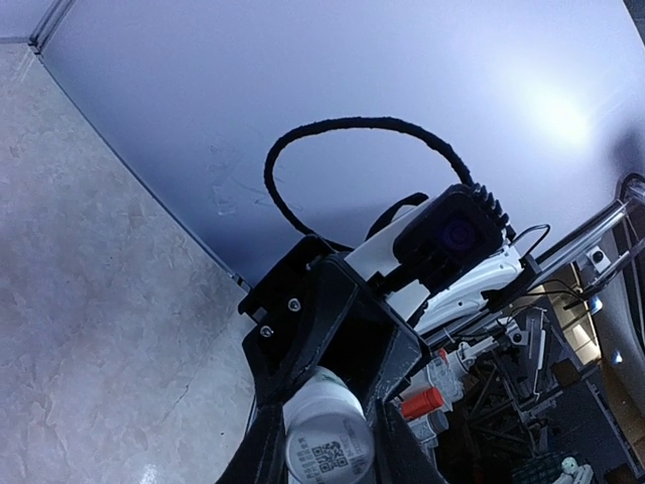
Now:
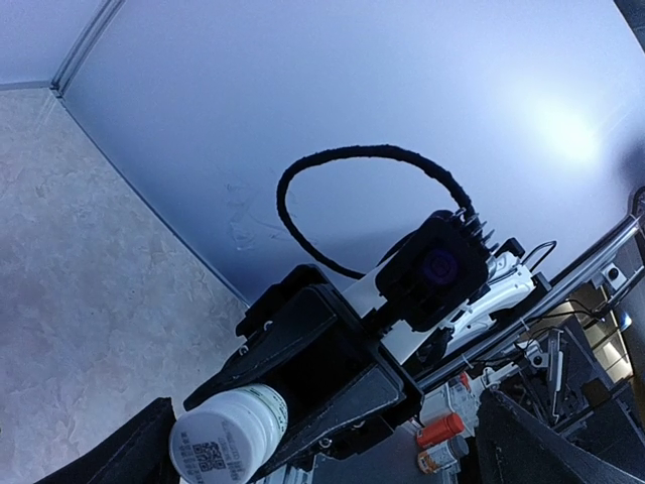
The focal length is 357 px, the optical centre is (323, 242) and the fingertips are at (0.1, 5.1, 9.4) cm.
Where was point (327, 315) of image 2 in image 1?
[351, 286]
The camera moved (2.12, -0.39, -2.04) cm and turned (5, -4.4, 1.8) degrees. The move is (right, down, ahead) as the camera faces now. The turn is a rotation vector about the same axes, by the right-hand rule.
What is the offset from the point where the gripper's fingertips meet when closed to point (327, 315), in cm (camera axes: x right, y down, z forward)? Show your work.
Match in image 1: (351, 286)
Lens distortion: small
Without the rotation = (351, 286) rotated by (-5, 4.4, -1.8) degrees = (381, 317)
Parallax in x = 381 - 327 = 54 px
Pixels from centre = 381 - 323 = 58 px
Depth = (focal length · move right - pixels from centre · move ahead) / parallax = (357 · 2.12 - 58 · (-2.04)) / 54 = (756.84 - (-118.32)) / 54 = 875.16 / 54 = 16.2 cm
Right of the camera = (x - centre x) · depth / focal length = (327 - 323) · 16.2 / 357 = 0.2 cm
Down from the camera = (y - centre y) · depth / focal length = (315 - 242) · 16.2 / 357 = 3.3 cm
Offset = (right, down, depth) - fingertips = (0.2, 3.3, 16.2) - (0.1, 5.1, 9.4) = (0.1, -1.8, 6.8) cm
Between the fingers? no
